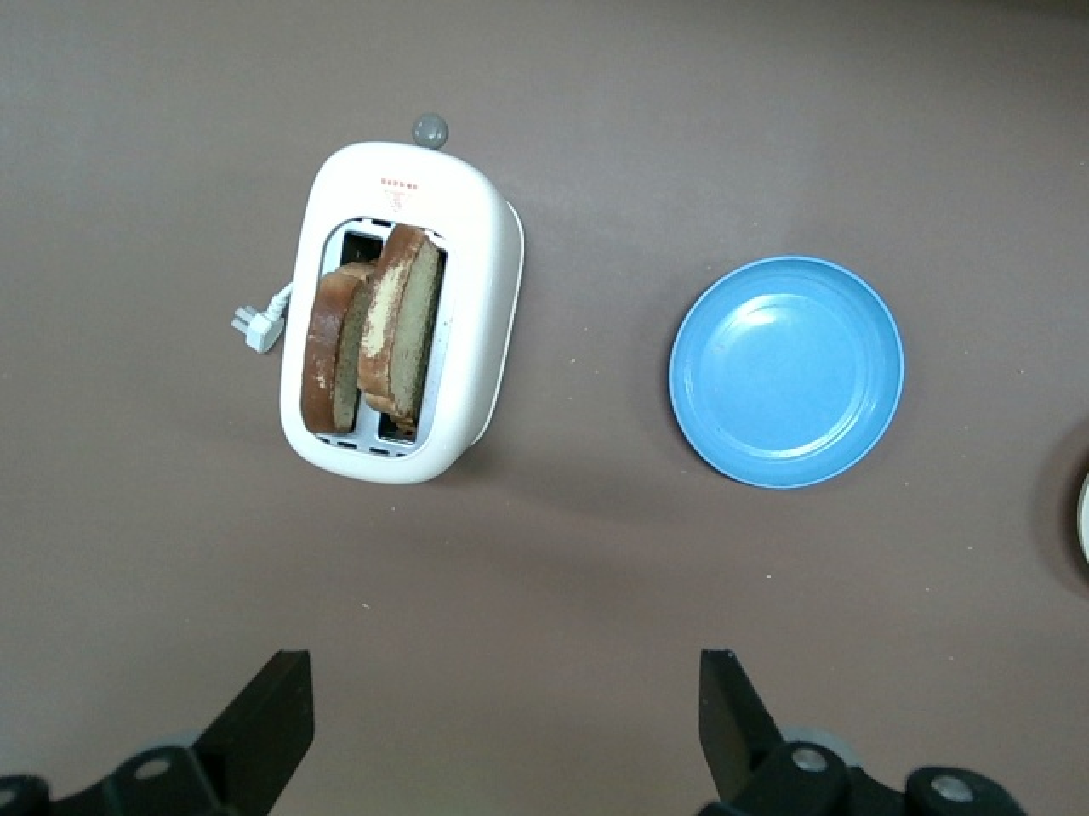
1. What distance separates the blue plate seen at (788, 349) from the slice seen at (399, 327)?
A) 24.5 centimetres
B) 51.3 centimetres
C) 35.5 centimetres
C) 35.5 centimetres
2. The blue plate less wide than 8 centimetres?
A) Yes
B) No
B) No
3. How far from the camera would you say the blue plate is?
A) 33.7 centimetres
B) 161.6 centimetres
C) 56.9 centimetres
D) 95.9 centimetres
C) 56.9 centimetres
